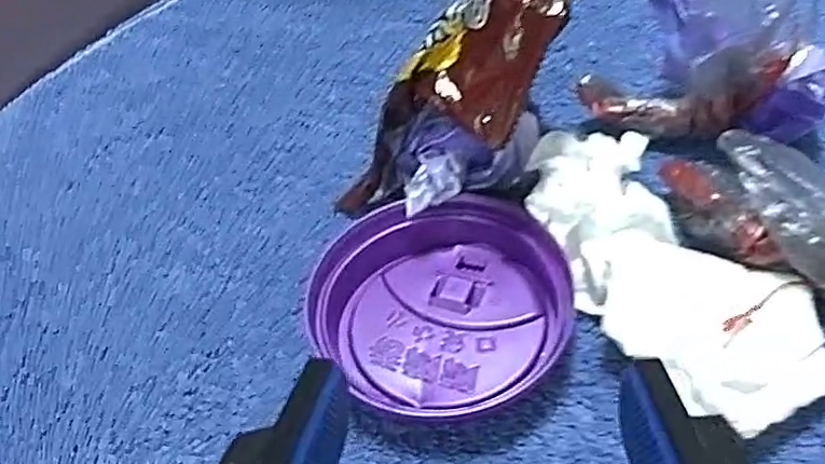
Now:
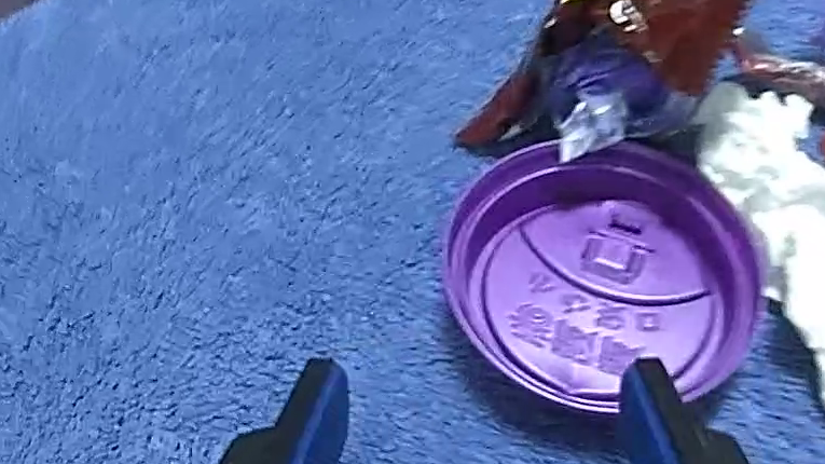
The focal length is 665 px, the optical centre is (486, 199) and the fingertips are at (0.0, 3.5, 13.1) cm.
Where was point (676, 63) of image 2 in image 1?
[493, 123]
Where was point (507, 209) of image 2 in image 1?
[369, 261]
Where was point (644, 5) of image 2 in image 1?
[461, 78]
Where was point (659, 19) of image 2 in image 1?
[475, 88]
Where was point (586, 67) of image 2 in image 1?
[421, 135]
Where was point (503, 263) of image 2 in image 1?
[367, 306]
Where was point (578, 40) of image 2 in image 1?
[413, 113]
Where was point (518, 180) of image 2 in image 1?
[373, 237]
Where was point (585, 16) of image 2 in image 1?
[413, 93]
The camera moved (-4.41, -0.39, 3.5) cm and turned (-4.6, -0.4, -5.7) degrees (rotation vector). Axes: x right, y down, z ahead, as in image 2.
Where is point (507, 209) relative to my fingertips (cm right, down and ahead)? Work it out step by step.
Match in image 1: (369, 261)
Lens distortion: small
With the camera's turn undone = (369, 261) rotated by (4.6, 0.4, 5.7) degrees = (371, 196)
Parallax in x = 371 - 507 = -136 px
Pixels from centre = 371 - 486 = -115 px
Depth = (focal length * move right - pixels from centre * move ahead) / parallax = (665 * (-4.41) - (-115) * 3.5) / (-136) = (-2932.65 - (-402.5)) / (-136) = -2530.15 / (-136) = 18.6 cm
Right of the camera = (x - centre x) * depth / focal length = (507 - 486) * 18.6 / 665 = 0.6 cm
Down from the camera = (y - centre y) * depth / focal length = (209 - 199) * 18.6 / 665 = 0.3 cm
From the fingertips = (right, down, depth) - fingertips = (0.6, 0.3, 18.6) - (0.0, 3.5, 13.1) = (0.6, -3.2, 5.5) cm
Between the fingers? no
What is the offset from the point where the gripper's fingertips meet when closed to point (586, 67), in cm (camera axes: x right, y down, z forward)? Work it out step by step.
Match in image 1: (421, 135)
Lens distortion: small
With the camera's turn undone = (421, 135) rotated by (4.6, 0.4, 5.7) degrees = (434, 75)
Parallax in x = 434 - 586 = -152 px
Pixels from centre = 434 - 486 = -52 px
Depth = (focal length * move right - pixels from centre * move ahead) / parallax = (665 * (-4.41) - (-52) * 3.5) / (-152) = (-2932.65 - (-182)) / (-152) = -2750.65 / (-152) = 18.1 cm
Right of the camera = (x - centre x) * depth / focal length = (586 - 486) * 18.1 / 665 = 2.7 cm
Down from the camera = (y - centre y) * depth / focal length = (67 - 199) * 18.1 / 665 = -3.6 cm
From the fingertips = (right, down, depth) - fingertips = (2.7, -3.6, 18.1) - (0.0, 3.5, 13.1) = (2.7, -7.1, 5.0) cm
Between the fingers? no
